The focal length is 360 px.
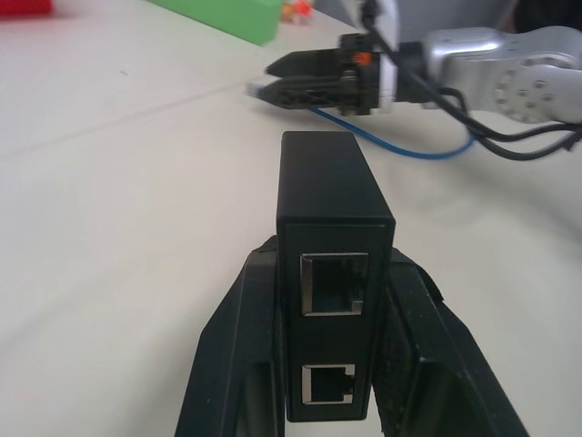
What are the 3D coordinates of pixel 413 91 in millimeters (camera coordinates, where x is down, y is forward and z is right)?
(-102, 284, 97)

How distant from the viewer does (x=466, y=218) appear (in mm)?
296

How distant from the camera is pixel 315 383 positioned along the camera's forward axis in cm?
7.7

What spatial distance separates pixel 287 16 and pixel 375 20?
36.3 cm

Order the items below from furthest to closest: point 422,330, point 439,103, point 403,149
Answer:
point 403,149 → point 439,103 → point 422,330

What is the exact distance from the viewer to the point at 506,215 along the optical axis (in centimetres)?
31.5

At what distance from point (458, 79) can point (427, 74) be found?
0.025 meters

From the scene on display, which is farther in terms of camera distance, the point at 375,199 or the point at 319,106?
the point at 319,106

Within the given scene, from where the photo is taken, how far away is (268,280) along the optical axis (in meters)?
0.072

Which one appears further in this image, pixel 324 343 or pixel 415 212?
pixel 415 212

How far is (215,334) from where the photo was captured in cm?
6.2

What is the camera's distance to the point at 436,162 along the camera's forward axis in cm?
34.8

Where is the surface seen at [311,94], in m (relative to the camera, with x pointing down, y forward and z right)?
(-0.103, 0.295, 0.017)

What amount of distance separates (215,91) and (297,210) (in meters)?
0.310

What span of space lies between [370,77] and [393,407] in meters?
0.261

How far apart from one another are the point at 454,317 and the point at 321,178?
0.037 metres

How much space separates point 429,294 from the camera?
0.224ft

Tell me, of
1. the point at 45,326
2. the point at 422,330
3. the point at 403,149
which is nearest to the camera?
the point at 422,330

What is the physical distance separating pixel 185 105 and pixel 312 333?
0.936 ft

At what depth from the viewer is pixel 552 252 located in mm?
293

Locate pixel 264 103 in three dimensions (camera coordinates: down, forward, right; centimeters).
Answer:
(-11.2, 34.6, -2.6)

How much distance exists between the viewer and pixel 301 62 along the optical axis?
306 millimetres
